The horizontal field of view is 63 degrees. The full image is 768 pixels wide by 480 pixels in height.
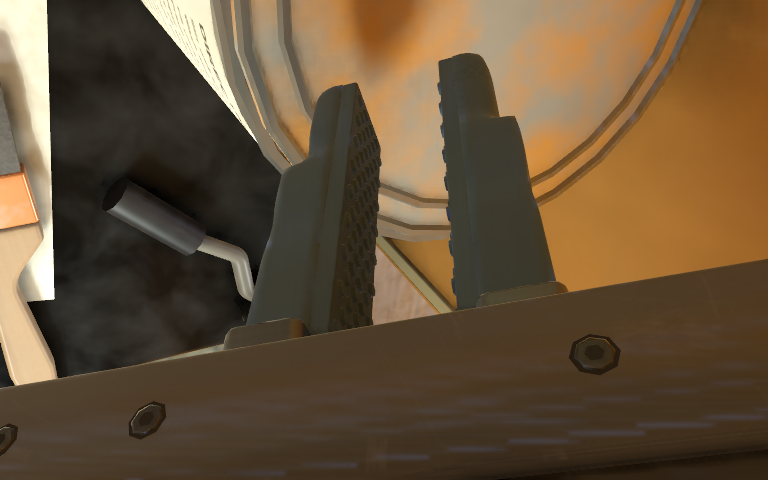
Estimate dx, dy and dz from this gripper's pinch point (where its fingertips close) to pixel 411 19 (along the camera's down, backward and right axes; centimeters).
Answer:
(-2.6, -1.5, 0.2)

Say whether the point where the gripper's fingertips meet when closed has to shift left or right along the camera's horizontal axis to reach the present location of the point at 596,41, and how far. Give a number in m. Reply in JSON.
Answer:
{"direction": "right", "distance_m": 0.062}

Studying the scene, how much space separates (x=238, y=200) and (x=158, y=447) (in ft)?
1.098

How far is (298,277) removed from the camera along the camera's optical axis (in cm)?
10.1

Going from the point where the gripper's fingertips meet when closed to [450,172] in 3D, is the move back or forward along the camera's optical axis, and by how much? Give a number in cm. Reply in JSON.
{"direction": "back", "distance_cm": 4.0}

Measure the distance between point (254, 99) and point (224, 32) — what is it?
1.8cm

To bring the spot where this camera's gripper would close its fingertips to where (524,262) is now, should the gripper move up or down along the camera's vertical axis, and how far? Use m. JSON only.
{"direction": "down", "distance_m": 0.036}

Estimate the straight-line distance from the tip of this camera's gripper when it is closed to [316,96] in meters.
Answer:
0.027

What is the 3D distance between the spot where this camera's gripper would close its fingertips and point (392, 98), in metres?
0.025

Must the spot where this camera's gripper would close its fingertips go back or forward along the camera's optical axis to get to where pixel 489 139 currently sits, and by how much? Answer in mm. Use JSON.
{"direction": "back", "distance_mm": 38}

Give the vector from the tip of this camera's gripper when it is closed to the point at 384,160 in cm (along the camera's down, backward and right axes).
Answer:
(0.9, -3.4, -0.6)

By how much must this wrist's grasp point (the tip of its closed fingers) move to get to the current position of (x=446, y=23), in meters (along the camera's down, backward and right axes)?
(-0.027, -0.020, 0.011)

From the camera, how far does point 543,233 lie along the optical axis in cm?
9.4

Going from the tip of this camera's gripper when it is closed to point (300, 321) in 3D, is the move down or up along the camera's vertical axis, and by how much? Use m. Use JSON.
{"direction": "down", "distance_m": 0.044}

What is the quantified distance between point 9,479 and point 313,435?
0.123 feet

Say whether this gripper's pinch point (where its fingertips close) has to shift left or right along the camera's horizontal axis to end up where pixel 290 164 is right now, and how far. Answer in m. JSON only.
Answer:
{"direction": "left", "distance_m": 0.032}

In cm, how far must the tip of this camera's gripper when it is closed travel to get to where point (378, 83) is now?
2.3

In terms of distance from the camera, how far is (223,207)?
0.391 metres

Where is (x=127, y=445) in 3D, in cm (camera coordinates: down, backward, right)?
(2.3, -7.1, -2.9)

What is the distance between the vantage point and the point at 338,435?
0.209 feet
